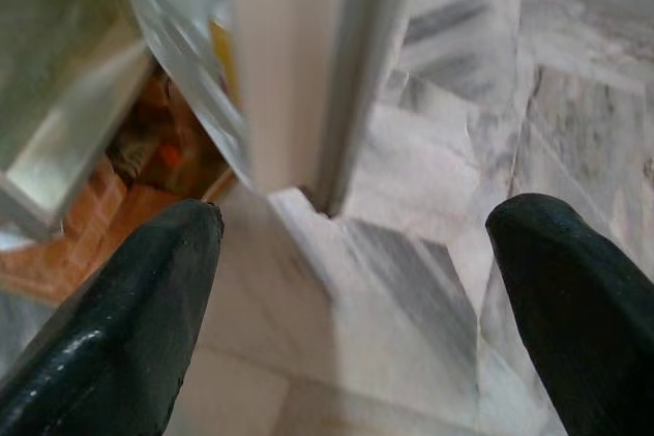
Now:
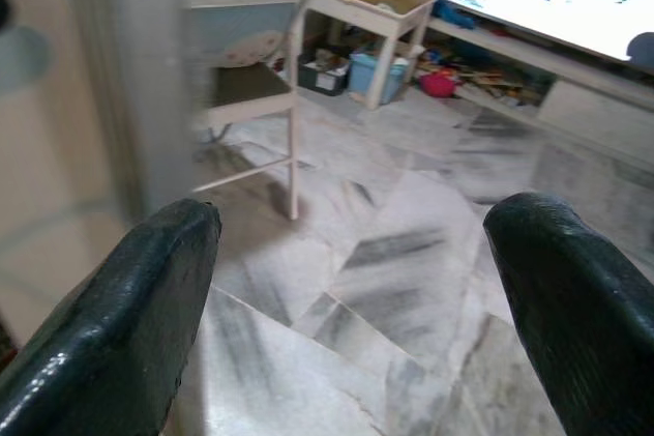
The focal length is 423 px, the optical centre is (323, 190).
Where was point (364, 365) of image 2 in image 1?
[447, 120]
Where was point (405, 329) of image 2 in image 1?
[472, 88]
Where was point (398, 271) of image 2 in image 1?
[453, 40]
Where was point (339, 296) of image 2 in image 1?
[408, 69]
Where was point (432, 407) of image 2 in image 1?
[509, 143]
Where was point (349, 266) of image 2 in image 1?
[408, 43]
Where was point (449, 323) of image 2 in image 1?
[508, 77]
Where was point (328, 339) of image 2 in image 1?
[410, 104]
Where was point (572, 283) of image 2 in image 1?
on the gripper
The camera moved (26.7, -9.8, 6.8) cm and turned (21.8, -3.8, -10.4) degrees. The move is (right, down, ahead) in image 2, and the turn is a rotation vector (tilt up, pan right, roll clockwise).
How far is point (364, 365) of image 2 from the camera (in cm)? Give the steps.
In image 1: (447, 120)
Lens distortion: small
With the camera's turn undone = (447, 120) rotated by (-21.8, 3.8, 10.4) degrees = (477, 310)
Parallax in x = 477 - 364 = 113 px
Pixels from centre = 477 - 323 = 154 px
Depth = (focal length · move right - pixels from centre · move ahead) / parallax = (423 · 26.7 - 154 · 6.8) / 113 = (11294.1 - 1047.2) / 113 = 10246.9 / 113 = 90.7 cm
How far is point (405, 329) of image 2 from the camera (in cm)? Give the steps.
In image 1: (472, 88)
Lens distortion: small
With the camera's turn undone = (472, 88) rotated by (-21.8, 3.8, 10.4) degrees = (505, 282)
Parallax in x = 505 - 405 = 100 px
Pixels from centre = 505 - 323 = 182 px
Depth = (focal length · move right - pixels from centre · move ahead) / parallax = (423 · 26.7 - 182 · 6.8) / 100 = (11294.1 - 1237.6) / 100 = 10056.5 / 100 = 100.6 cm
